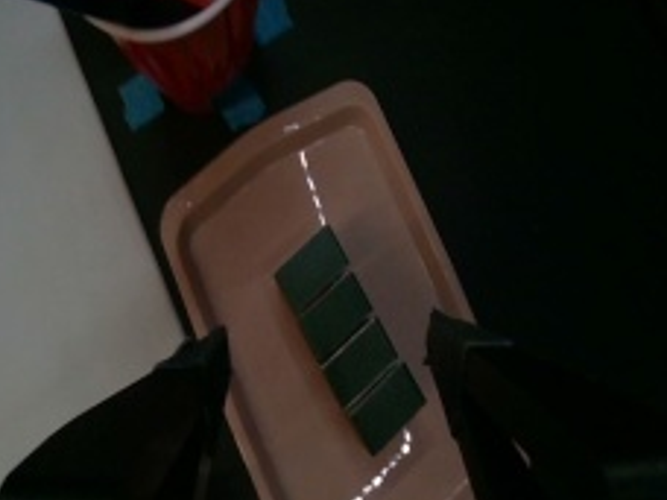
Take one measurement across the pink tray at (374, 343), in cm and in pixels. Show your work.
Real size ~ 14.9 cm
Endpoints: (233, 402), (466, 306)
Size in the image = sqrt((466 - 233)**2 + (402 - 306)**2) = 252 px
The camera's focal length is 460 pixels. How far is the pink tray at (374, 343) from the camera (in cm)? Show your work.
Distance = focal length * real size / size in the image = 460 * 14.9 / 252 = 27.2 cm
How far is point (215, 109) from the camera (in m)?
0.30
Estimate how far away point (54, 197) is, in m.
0.29
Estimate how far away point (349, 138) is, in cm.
30.1
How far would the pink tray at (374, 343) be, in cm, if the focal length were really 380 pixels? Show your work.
Distance = focal length * real size / size in the image = 380 * 14.9 / 252 = 22.5 cm
